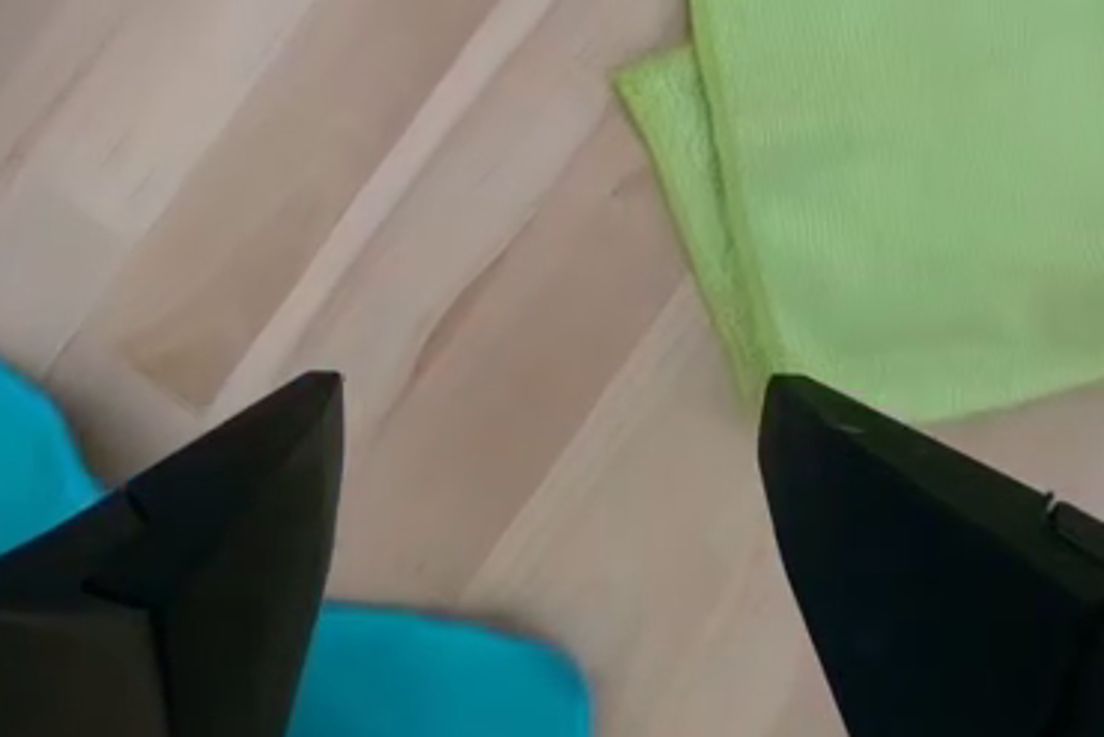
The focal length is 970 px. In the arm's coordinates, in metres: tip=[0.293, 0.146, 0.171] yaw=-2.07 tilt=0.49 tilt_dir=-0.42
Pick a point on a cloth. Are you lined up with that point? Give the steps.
Cloth: at (440, 702)
Going straight down, the gripper lands at: (536, 412)
Gap right in the picture ≈ -0.028 m
Gap up in the picture ≈ -0.082 m
Picture right, in the arm's axes = (cos(yaw), sin(yaw)) = (cos(-2.07), sin(-2.07)) = (-0.479, -0.878)
Picture up, in the arm's axes = (-sin(yaw), cos(yaw)) = (0.878, -0.479)
Move = gap right × picture right + gap up × picture up = -0.028 × (-0.479, -0.878) + (-0.082) × (0.878, -0.479) = (-0.059, 0.064) m
Target = tip + move = (0.293, 0.146) + (-0.059, 0.064) = (0.234, 0.210) m
Length of the move = √((-0.059)² + 0.064²) = 0.087 m
Lined up (within 0.02 m)? 0.087 ≥ 0.02, so no
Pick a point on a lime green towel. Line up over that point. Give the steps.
Lime green towel: at (962, 120)
Going straight down, the gripper lands at: (536, 412)
Gap right in the picture ≈ 0.129 m
Gap up in the picture ≈ 0.085 m
Picture right, in the arm's axes = (cos(yaw), sin(yaw)) = (cos(-2.07), sin(-2.07)) = (-0.479, -0.878)
Picture up, in the arm's axes = (-sin(yaw), cos(yaw)) = (0.878, -0.479)
Move = gap right × picture right + gap up × picture up = 0.129 × (-0.479, -0.878) + 0.085 × (0.878, -0.479) = (0.013, -0.154) m
Target = tip + move = (0.293, 0.146) + (0.013, -0.154) = (0.306, -0.008) m
Length of the move = √(0.013² + (-0.154)²) = 0.155 m
Lined up before the move (within 0.02 m)? 0.155 ≥ 0.02, so no
